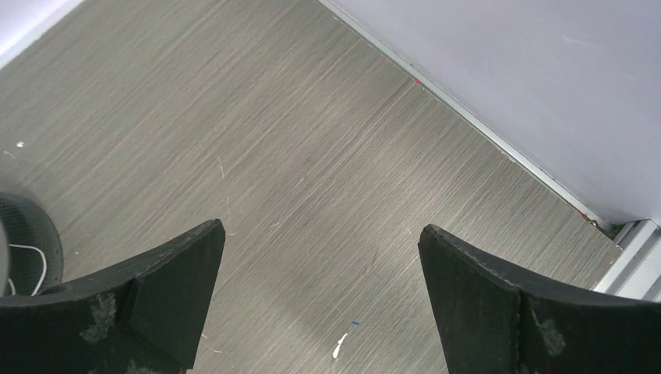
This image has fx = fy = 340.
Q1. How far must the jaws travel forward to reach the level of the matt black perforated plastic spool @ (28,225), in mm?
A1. 139 millimetres forward.

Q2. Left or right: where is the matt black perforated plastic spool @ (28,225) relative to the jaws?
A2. Left, judging by the image.

